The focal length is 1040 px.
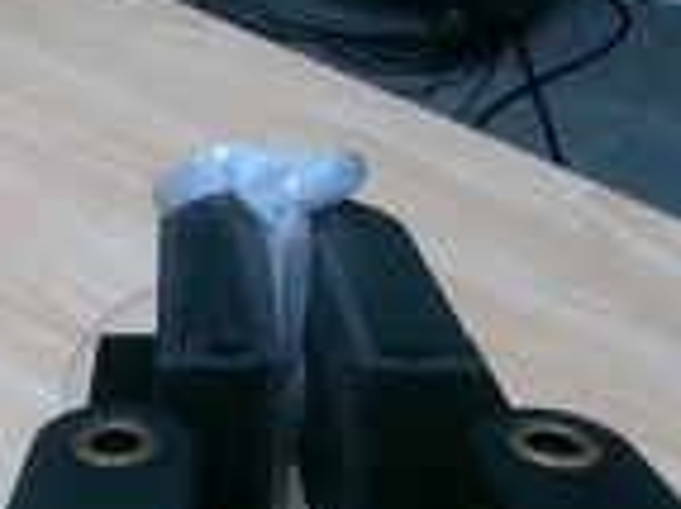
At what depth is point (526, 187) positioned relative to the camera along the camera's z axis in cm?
43.2

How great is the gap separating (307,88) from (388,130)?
4.5 centimetres

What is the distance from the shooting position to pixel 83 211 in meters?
0.393

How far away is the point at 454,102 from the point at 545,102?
5.39 inches

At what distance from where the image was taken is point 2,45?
47.7cm

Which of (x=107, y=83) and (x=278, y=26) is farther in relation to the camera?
(x=278, y=26)

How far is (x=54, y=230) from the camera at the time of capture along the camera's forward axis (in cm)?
38.3

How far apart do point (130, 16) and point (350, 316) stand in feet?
1.491

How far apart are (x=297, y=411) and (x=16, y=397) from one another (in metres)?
0.251

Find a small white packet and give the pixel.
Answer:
(254,178)

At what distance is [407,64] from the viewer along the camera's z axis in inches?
64.64

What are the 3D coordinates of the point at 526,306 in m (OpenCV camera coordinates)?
(0.063, 0.018, 0.379)

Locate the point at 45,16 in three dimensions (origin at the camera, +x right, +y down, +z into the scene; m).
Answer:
(-0.147, -0.119, 0.500)

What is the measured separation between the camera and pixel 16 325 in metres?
0.345

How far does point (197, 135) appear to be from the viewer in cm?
43.7

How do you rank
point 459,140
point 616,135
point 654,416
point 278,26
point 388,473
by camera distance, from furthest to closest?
1. point 278,26
2. point 616,135
3. point 459,140
4. point 654,416
5. point 388,473

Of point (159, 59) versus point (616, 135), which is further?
point (616, 135)

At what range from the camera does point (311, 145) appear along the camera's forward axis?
0.441m
